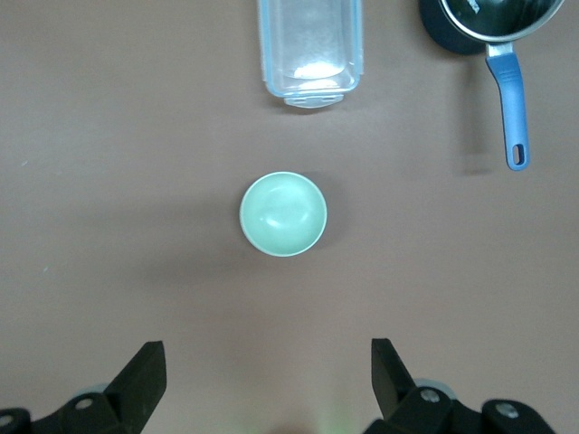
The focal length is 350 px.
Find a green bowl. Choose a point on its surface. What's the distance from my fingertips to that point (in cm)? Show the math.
Where the fingertips would meet: pixel (268, 345), depth ≈ 16.4 cm
Green bowl: pixel (282, 212), depth ≈ 58.1 cm
Forward = object depth − fingertip depth = 58.1 − 16.4 = 41.7 cm
Right of the fingertips ≈ -0.4 cm
Down from the fingertips ≈ -7.0 cm
Total distance = √(forward² + right² + down²) = √(41.7² + (-0.4)² + (-7.0)²) = 42.3 cm
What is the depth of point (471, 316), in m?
0.615
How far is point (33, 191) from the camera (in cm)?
58.9
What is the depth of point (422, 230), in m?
0.589
